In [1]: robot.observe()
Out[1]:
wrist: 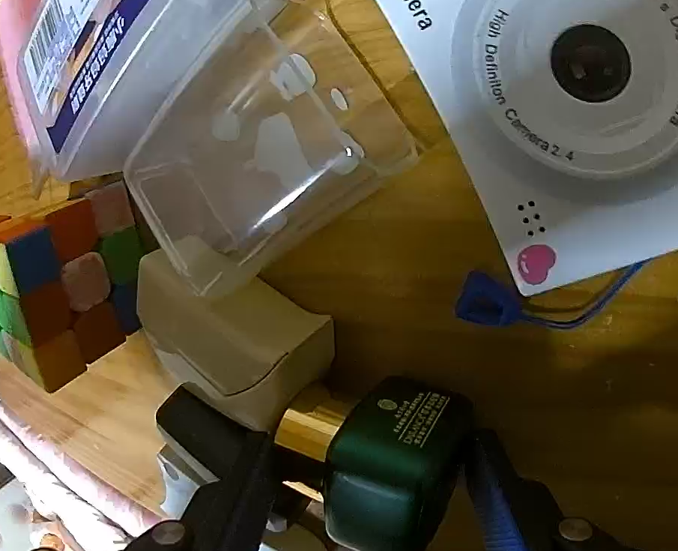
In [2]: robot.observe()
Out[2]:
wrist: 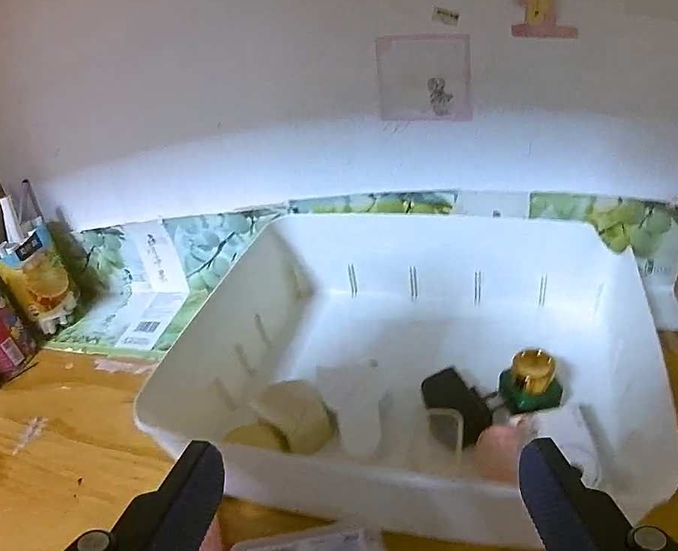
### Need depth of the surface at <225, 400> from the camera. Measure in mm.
348

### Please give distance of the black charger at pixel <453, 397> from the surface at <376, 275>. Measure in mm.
160

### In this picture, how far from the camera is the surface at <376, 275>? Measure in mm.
431

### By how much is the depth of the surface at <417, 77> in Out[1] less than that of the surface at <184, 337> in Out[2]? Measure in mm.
209

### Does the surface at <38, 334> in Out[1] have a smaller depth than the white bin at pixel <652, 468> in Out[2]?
yes

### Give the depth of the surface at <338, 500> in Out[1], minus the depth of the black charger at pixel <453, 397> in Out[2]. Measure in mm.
-192

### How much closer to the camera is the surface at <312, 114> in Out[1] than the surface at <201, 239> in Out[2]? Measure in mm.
354

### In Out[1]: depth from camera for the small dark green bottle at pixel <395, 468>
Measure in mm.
99

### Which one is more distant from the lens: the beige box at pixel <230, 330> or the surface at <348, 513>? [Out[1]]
beige box at pixel <230, 330>

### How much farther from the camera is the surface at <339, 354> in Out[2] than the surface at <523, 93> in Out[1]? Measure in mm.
316

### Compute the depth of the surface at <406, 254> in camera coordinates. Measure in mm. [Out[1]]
126

